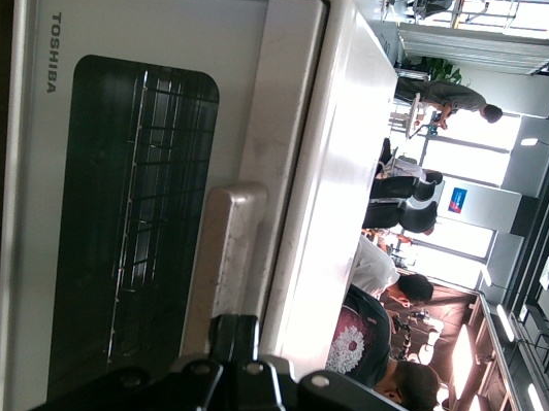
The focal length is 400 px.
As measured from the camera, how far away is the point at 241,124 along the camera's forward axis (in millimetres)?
167

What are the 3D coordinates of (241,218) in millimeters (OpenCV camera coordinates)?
(-12, 5, 149)

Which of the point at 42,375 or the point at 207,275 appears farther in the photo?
the point at 42,375

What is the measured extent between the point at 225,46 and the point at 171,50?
0.092 feet

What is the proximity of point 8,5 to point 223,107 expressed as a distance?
0.17 meters

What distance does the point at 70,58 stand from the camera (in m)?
0.20

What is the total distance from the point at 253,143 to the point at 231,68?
3.3cm

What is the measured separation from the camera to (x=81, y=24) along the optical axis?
0.20 m

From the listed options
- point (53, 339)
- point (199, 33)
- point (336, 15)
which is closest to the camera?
point (336, 15)

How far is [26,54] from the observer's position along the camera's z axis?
0.685 feet

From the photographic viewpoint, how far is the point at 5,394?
25.9cm

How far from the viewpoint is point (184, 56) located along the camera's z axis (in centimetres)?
17.4

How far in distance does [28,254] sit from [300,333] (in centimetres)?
16.7

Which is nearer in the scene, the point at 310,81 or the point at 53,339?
the point at 310,81

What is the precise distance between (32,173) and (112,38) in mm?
93

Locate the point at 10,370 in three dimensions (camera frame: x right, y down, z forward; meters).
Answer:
(-0.170, 0.107, 0.254)

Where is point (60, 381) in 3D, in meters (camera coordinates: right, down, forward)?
(-0.134, 0.110, 0.247)

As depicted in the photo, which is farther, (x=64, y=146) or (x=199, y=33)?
(x=64, y=146)

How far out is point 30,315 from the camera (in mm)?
242

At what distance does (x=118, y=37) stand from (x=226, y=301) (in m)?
0.14

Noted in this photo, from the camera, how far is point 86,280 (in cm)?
23.2

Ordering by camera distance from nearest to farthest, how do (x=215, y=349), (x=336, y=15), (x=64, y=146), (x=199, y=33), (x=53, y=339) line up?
(x=215, y=349) < (x=336, y=15) < (x=199, y=33) < (x=64, y=146) < (x=53, y=339)

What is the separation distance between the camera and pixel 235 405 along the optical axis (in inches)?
3.62
